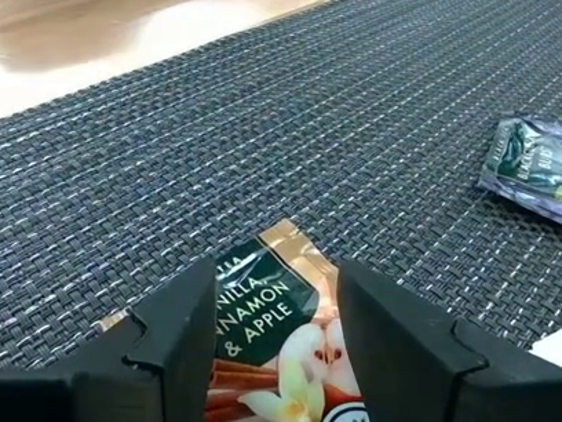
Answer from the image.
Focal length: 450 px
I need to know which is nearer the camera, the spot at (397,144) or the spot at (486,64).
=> spot at (397,144)
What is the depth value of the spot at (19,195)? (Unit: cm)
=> 14.5
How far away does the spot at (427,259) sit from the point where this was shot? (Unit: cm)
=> 15.5
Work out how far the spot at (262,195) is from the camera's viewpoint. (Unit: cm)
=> 16.4
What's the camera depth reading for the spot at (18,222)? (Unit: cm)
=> 13.7
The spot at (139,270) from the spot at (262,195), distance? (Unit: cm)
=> 5.3
